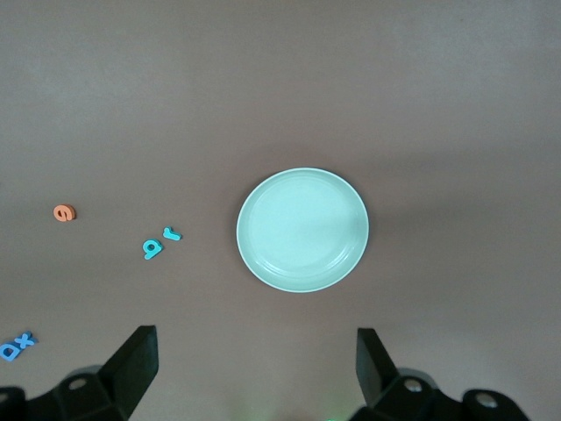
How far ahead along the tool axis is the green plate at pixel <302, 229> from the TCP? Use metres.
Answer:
The green plate at pixel <302, 229> lies ahead of the gripper tips, along the gripper axis, by 0.366 m.
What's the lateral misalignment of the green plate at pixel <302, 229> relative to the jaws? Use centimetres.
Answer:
The arm's lateral step to align the jaws with the green plate at pixel <302, 229> is 4.6 cm right.
